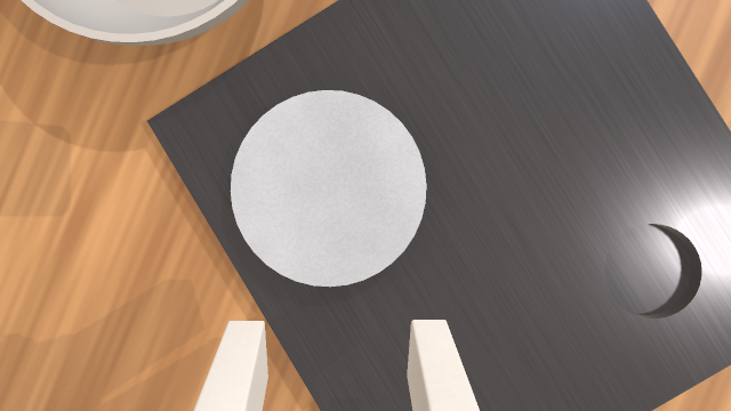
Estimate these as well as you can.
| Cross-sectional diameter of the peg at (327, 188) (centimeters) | 5.4 |
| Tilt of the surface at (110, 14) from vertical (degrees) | 41 |
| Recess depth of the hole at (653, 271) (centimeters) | 0.5 |
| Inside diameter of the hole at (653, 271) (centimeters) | 2.7 |
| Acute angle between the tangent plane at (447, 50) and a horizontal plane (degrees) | 0 |
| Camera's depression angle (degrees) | 87 |
